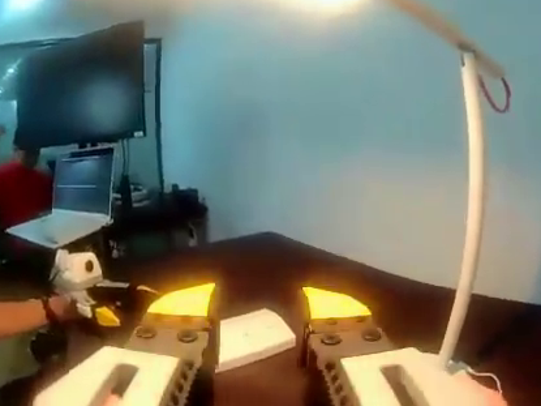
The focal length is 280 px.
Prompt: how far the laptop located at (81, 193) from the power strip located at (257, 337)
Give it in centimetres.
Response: 79.2 centimetres

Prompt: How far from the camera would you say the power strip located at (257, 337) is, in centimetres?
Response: 39.0 centimetres

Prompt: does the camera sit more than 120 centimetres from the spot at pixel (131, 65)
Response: no

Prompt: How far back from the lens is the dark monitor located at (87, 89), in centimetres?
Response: 68.2 centimetres

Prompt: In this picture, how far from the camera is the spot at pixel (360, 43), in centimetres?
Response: 58.8 centimetres

